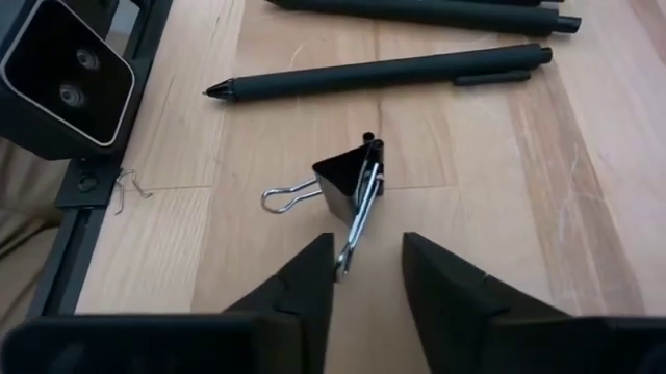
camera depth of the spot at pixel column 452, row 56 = 5.2 inches
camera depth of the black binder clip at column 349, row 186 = 3.5 inches
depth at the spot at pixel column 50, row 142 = 4.8 inches
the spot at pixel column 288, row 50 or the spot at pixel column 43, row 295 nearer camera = the spot at pixel column 43, row 295
